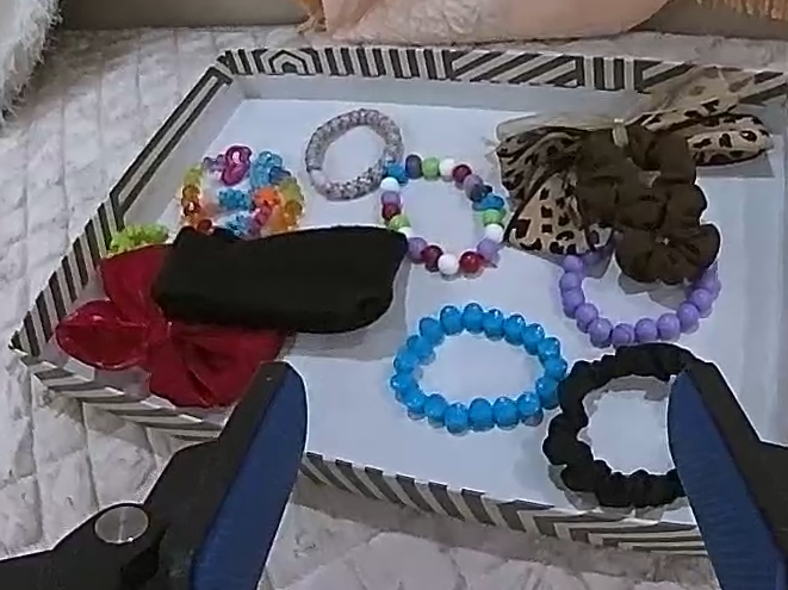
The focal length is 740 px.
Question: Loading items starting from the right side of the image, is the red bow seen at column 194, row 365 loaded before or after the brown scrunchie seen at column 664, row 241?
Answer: after

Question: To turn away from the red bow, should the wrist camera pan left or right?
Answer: right

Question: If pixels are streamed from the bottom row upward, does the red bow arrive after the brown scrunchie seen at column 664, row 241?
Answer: no

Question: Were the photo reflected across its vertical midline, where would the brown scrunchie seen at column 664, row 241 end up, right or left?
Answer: left

